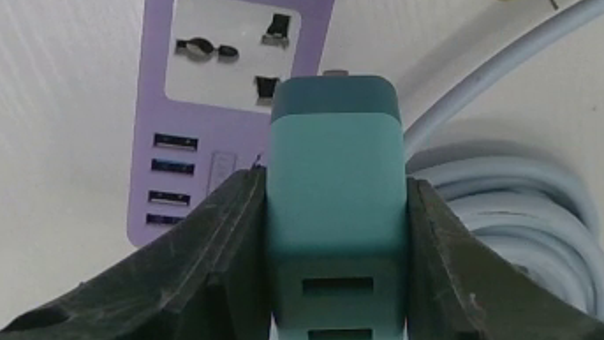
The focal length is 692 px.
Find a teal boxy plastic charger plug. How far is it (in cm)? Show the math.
Position in the image: (339, 166)
Opposite edges: (268, 218), (405, 218)
Apparent size = 405 − 268 = 137 px
Real size ≈ 2.5 cm
Depth = focal length × real size / apparent size = 692 × 2.5 / 137 = 12.6 cm
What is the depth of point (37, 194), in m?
0.247
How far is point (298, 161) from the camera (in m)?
0.130
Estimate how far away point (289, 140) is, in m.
0.133
